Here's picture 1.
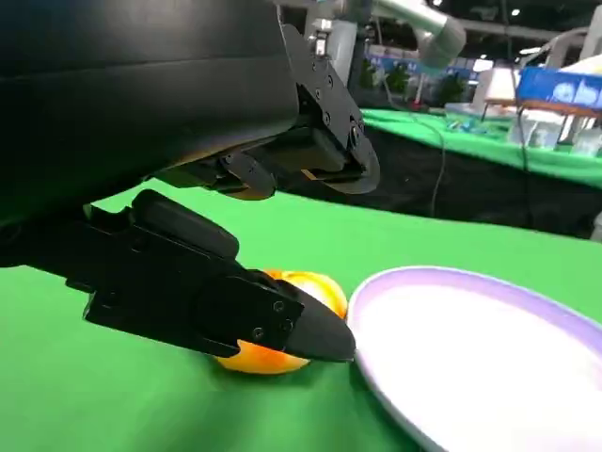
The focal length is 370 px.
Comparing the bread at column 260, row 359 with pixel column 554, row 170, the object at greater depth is pixel column 554, row 170.
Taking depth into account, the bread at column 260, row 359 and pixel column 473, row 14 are 252.7 inches apart.
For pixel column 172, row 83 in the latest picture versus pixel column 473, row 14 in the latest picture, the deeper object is pixel column 473, row 14 in the latest picture.
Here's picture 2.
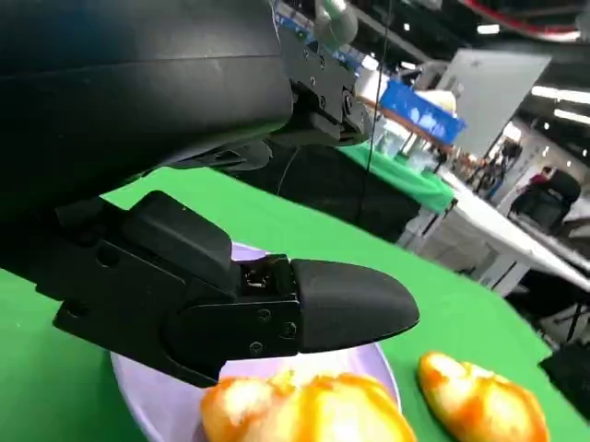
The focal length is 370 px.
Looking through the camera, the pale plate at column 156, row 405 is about 7.1 inches away.
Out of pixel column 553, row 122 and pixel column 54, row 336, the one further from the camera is pixel column 553, row 122.
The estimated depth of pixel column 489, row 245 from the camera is 42.1 inches.
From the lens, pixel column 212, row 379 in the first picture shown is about 8.2 inches away.
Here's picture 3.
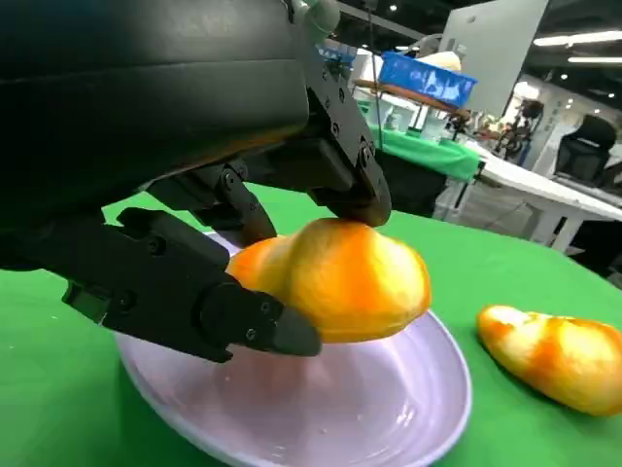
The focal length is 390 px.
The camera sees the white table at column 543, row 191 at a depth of 39.7 inches.
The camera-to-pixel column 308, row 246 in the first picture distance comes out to 15.6 inches.
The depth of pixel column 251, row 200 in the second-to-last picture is 19.3 inches.
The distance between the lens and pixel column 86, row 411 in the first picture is 7.0 inches.
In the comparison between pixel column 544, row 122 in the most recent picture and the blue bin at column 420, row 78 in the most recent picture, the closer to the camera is the blue bin at column 420, row 78 in the most recent picture.
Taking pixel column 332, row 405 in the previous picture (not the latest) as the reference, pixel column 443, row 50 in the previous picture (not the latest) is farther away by 220.0 inches.
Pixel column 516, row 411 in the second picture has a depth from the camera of 10.3 inches.
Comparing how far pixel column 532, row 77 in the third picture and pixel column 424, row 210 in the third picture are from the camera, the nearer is pixel column 424, row 210 in the third picture.
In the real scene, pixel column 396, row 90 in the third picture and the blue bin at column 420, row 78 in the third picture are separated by 2.5 inches, point to point.
